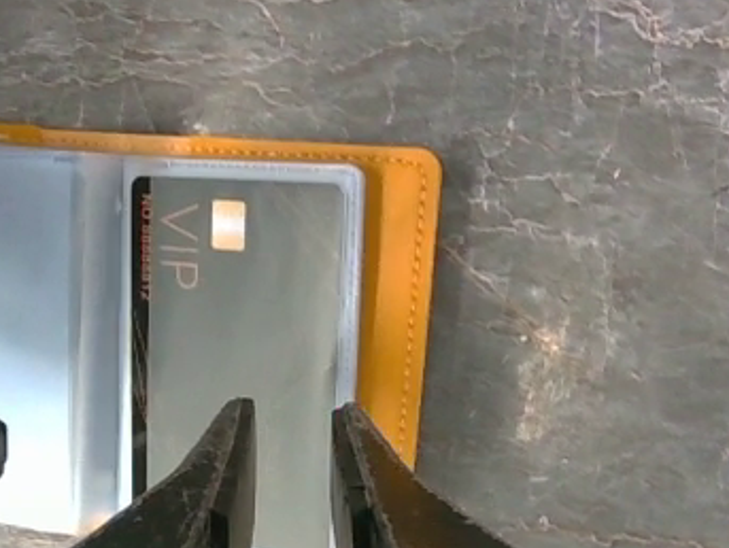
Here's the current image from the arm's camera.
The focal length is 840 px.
Which one is more in the foreground, the surface at (73,183) or the surface at (368,523)? Reply in plain English. -> The closer one is the surface at (368,523).
Which is farther out, the surface at (370,517) or the surface at (302,64)? Reply in plain English. -> Probably the surface at (302,64).
How far into the scene is the surface at (619,45), counting from the camera? Report lengths in mm. Reply in plain English. -> Roughly 191 mm.
How far is the surface at (368,523) away from the surface at (602,413)? Report lengths in mm. Reply in plain English. -> I'd say 121 mm.
how far is the surface at (73,183) from the surface at (370,517) in real life
Report lengths in mm. Reply in plain English. -> 135 mm or so.
Find the distance between the surface at (302,417) and the camera. Report lengths in mm. Reply in plain English. -> Somewhere near 197 mm.
Please tell me the depth of the surface at (602,413) as seen from the camera. Report lengths in mm. Reply in plain English. -> 198 mm.
